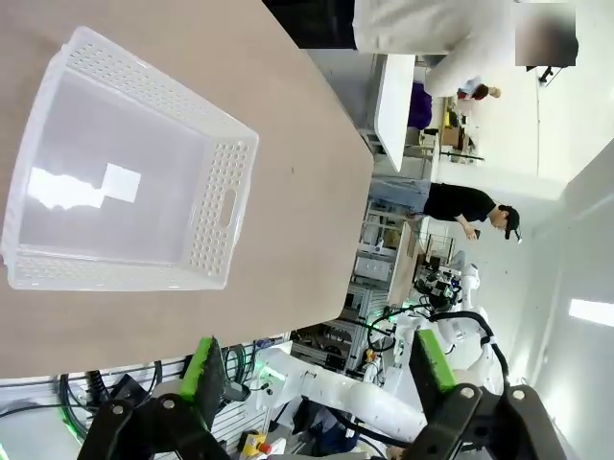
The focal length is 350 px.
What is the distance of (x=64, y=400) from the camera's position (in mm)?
412

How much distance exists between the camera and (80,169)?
0.989 feet

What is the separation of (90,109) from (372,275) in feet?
9.30

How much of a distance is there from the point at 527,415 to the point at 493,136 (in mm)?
3990

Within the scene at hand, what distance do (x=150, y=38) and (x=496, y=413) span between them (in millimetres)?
451

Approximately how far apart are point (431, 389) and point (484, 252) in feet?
14.60

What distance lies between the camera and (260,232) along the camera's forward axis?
64.1 cm

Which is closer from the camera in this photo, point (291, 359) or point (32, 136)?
point (32, 136)

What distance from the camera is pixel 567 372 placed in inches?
89.70

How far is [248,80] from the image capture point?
1.702 ft

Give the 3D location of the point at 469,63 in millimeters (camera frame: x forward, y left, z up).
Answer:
(756, -423, 442)

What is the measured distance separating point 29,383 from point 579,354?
338.2 centimetres

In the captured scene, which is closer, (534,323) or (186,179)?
(186,179)

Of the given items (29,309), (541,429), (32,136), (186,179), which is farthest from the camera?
(186,179)

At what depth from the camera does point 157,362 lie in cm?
61.0

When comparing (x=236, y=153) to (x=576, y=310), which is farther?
(x=576, y=310)

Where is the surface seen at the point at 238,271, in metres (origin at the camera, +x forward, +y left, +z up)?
(0.598, 0.120, -0.066)

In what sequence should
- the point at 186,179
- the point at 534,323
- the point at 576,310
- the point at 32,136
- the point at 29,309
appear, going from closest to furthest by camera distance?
1. the point at 32,136
2. the point at 29,309
3. the point at 186,179
4. the point at 576,310
5. the point at 534,323

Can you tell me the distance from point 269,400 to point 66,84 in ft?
3.42

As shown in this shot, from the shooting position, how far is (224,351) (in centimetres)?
84.7

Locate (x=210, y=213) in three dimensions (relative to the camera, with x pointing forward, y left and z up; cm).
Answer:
(46.3, 13.2, 2.8)

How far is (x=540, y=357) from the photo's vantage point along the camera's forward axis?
2889mm

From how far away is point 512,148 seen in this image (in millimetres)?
3245
